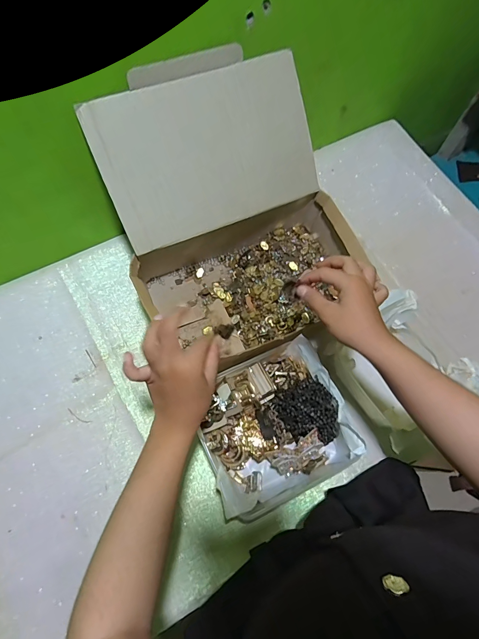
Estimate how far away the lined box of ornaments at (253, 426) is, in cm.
50.3
